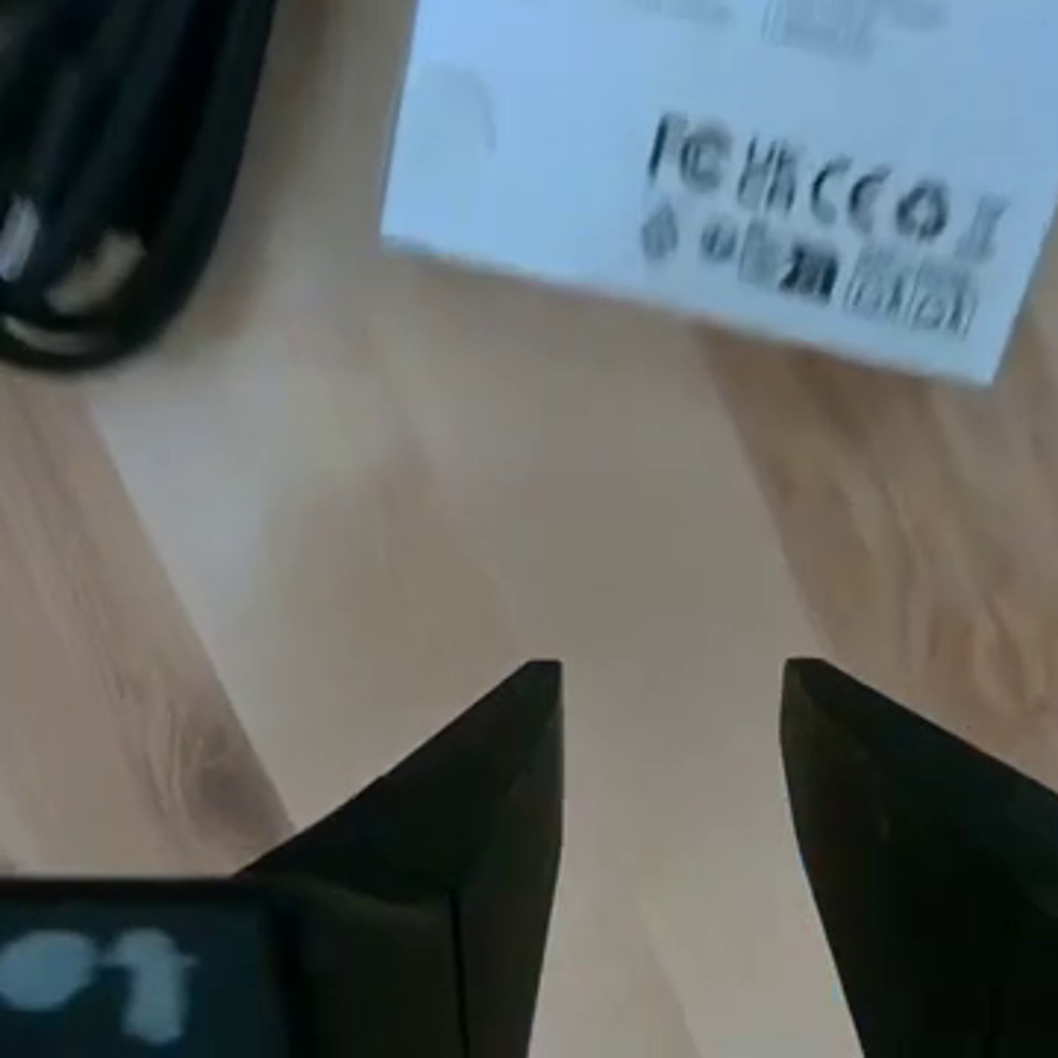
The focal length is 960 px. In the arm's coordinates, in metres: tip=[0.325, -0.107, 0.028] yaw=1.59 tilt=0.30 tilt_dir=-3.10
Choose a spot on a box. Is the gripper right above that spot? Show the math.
Box: pixel (771, 166)
Spot straight below the gripper: (665, 652)
Error right in the picture ≈ 0.011 m
Error up in the picture ≈ 0.065 m
Picture right, in the arm's axes = (cos(yaw), sin(yaw)) = (cos(1.59), sin(1.59)) = (-0.019, 1.000)
Picture up, in the arm's axes = (-sin(yaw), cos(yaw)) = (-1.000, -0.019)
Move = error right × picture right + error up × picture up = 0.011 × (-0.019, 1.000) + 0.065 × (-1.000, -0.019) = (-0.065, 0.010) m
New position = tip + move = (0.325, -0.107) + (-0.065, 0.010) = (0.260, -0.097) m
Length of the move = √((-0.065)² + 0.010²) = 0.066 m
Lined up (within 0.02 m)? 0.066 ≥ 0.02, so no
